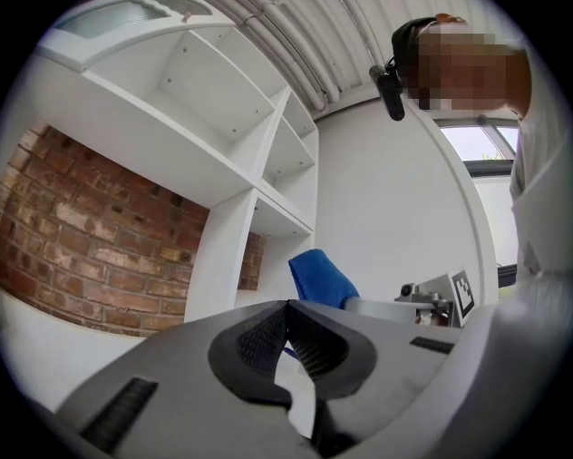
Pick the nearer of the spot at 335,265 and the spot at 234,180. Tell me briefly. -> Closer: the spot at 234,180
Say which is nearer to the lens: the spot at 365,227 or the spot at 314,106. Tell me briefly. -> Going with the spot at 365,227.
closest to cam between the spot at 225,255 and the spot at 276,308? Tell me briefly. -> The spot at 276,308 is closest.
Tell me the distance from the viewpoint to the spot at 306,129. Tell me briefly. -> 0.697 m.
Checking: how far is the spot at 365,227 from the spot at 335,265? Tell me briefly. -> I get 0.269 m.
